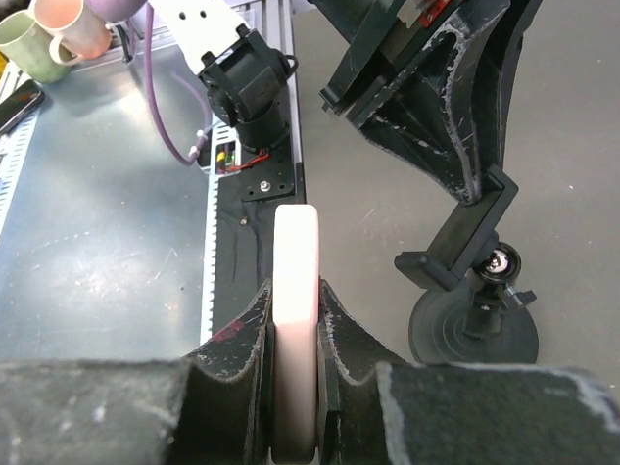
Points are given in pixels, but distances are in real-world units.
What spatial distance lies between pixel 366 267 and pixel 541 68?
13.20 inches

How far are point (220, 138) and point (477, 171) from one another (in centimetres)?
42.1

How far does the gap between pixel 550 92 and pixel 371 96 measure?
0.392m

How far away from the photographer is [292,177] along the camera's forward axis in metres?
0.479

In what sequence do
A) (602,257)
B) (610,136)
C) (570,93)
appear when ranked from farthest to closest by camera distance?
(570,93)
(610,136)
(602,257)

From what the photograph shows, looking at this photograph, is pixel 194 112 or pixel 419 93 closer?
pixel 419 93

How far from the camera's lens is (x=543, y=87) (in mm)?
460

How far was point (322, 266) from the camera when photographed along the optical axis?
0.429 metres

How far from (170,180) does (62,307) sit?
0.701 ft

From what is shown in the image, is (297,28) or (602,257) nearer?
(602,257)

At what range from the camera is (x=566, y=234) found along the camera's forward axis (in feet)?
1.250

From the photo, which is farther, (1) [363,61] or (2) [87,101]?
(2) [87,101]

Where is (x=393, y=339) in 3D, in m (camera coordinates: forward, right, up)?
(0.378, 0.082, -0.105)

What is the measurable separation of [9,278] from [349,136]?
505 mm

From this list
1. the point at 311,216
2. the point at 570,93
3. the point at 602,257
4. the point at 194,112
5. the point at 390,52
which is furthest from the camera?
the point at 194,112

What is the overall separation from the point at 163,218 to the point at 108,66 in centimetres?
37.7

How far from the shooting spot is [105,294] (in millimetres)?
475

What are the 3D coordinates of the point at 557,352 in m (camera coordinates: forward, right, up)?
(0.339, 0.222, -0.108)

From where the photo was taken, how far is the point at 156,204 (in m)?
0.520

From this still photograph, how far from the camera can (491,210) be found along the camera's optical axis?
205 millimetres

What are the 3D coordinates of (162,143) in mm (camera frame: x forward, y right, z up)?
(570, -220, 133)

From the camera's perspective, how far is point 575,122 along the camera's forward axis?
43.0 cm

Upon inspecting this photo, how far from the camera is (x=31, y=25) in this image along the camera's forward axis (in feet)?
2.052
